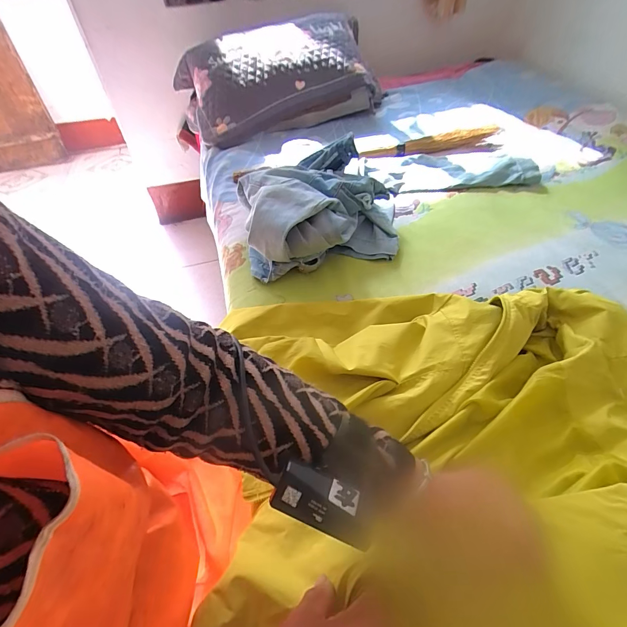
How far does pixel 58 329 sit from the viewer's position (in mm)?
182

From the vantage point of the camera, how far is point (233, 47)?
1.103 meters

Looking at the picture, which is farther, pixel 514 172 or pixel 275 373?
pixel 514 172

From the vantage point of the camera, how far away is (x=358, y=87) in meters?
1.158

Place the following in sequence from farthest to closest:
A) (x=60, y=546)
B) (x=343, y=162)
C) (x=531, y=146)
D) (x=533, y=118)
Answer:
1. (x=533, y=118)
2. (x=531, y=146)
3. (x=343, y=162)
4. (x=60, y=546)

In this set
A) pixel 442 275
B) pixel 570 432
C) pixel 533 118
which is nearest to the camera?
pixel 570 432

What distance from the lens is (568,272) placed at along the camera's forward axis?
0.694m

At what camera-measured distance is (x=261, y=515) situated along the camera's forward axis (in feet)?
1.386

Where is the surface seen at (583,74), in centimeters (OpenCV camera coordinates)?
(90.9, -80.5, 118.6)

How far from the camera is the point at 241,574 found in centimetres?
36.1

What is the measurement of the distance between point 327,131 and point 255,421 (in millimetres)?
1196

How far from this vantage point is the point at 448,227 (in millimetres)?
802

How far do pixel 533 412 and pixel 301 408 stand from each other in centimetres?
36.2

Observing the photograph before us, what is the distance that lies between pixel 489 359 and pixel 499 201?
560mm

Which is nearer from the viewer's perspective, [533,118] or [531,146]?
[531,146]

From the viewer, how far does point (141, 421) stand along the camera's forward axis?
0.234 m

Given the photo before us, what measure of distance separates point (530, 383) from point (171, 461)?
0.484 metres

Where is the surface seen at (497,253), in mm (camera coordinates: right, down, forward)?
(384, -125, 737)

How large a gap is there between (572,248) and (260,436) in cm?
77.5

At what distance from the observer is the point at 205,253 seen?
1.666 m

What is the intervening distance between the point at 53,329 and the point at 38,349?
0.012 meters

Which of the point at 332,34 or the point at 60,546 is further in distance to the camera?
the point at 332,34

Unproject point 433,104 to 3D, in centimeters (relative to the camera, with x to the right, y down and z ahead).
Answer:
(44.2, -77.0, 129.9)
